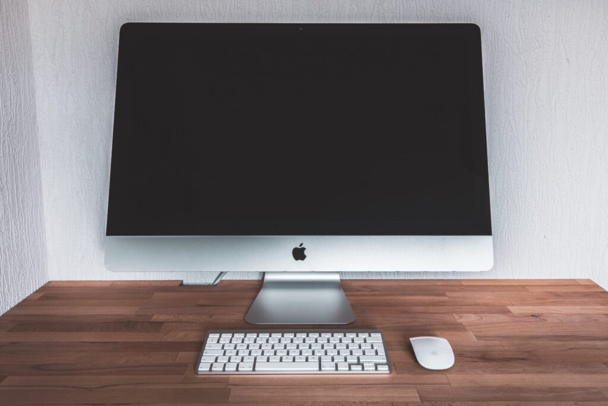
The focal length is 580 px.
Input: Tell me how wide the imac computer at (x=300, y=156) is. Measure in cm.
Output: 64.4 cm
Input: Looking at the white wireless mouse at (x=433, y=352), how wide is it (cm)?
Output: 5.0 cm
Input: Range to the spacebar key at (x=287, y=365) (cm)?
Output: 83.0 cm
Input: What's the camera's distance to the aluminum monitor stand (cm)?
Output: 104.5 cm
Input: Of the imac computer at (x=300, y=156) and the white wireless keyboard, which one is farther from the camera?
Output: the imac computer
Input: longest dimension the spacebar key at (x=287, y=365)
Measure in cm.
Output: 8.9 cm
